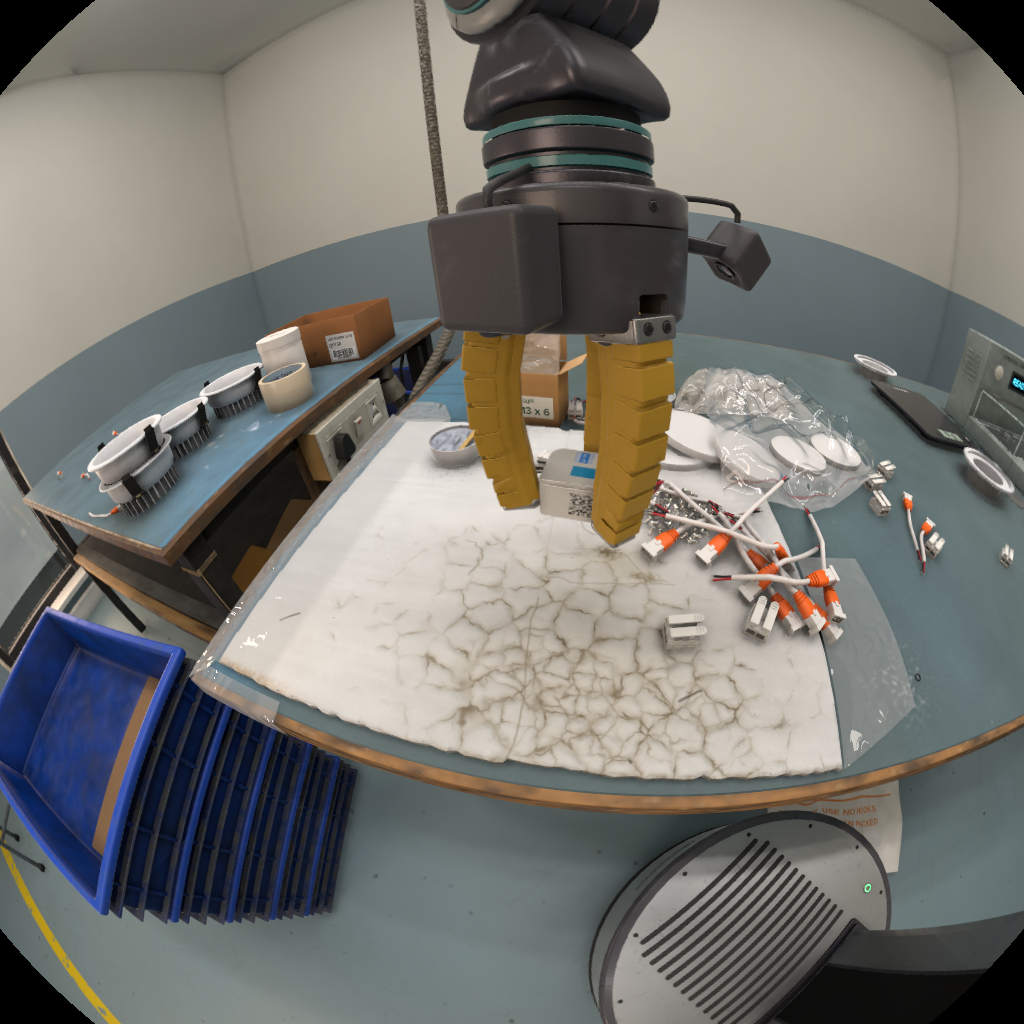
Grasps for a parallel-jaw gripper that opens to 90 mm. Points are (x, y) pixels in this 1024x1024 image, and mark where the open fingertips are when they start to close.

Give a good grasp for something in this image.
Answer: [[678, 610], [682, 665]]

